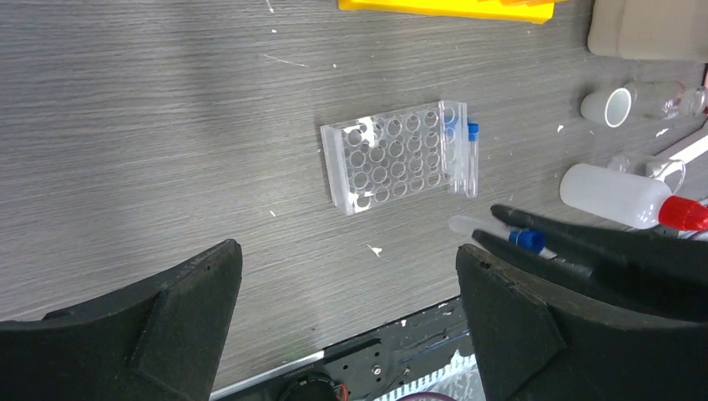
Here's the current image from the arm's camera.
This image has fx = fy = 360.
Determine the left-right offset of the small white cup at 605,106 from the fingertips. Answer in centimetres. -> 29.5 cm right.
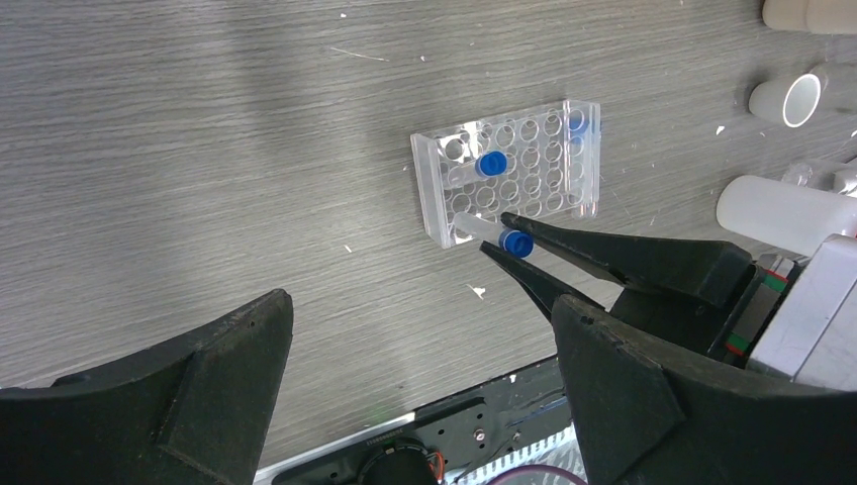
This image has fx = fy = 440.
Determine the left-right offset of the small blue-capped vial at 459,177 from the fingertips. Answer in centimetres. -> 2.5 cm right.
